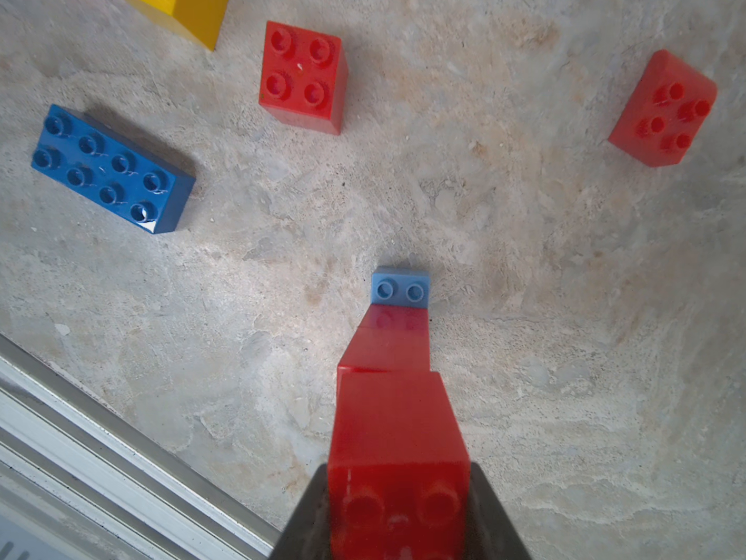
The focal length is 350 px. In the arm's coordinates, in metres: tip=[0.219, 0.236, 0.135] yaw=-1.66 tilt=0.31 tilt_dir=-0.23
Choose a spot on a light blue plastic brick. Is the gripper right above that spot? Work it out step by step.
Light blue plastic brick: at (399, 285)
Going straight down, the gripper lands at: (400, 477)
Gap right in the image ≈ 0.003 m
Gap up in the image ≈ 0.029 m
Image right, in the arm's axes = (cos(yaw), sin(yaw)) = (cos(-1.66), sin(-1.66)) = (-0.089, -0.996)
Image up, in the arm's axes = (-sin(yaw), cos(yaw)) = (0.996, -0.089)
Move = gap right × image right + gap up × image up = 0.003 × (-0.089, -0.996) + 0.029 × (0.996, -0.089) = (0.029, -0.006) m
Goal = tip + move = (0.219, 0.236) + (0.029, -0.006) = (0.248, 0.230) m
Length of the move = √(0.029² + (-0.006)²) = 0.030 m
Lined up (within 0.02 m)? 0.030 ≥ 0.02, so no
